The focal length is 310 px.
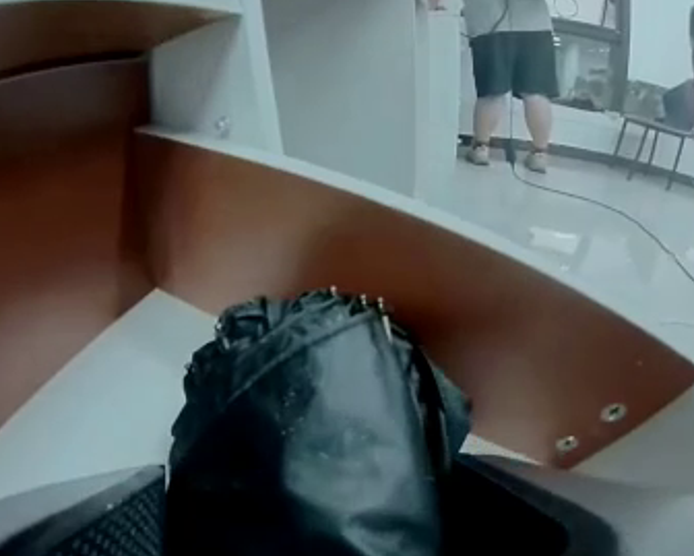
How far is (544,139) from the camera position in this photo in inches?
69.79

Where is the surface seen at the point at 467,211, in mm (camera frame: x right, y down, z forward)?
(482, -267, 1233)

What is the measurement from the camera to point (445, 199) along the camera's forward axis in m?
1.365

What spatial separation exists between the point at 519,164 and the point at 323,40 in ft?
6.214

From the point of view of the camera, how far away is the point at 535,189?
1.522 metres

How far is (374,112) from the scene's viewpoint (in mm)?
584

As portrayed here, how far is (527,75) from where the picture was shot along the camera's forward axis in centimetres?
158.5

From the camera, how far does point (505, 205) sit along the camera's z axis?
1.297 m

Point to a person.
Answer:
[513, 1]

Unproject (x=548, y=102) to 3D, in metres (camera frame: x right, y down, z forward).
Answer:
(1.208, -1.058, 1.640)

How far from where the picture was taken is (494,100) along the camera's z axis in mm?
1748

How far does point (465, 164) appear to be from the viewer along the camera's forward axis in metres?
1.956

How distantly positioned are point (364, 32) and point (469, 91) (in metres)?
2.179

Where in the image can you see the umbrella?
[306,497]

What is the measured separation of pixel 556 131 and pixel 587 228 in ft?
5.656
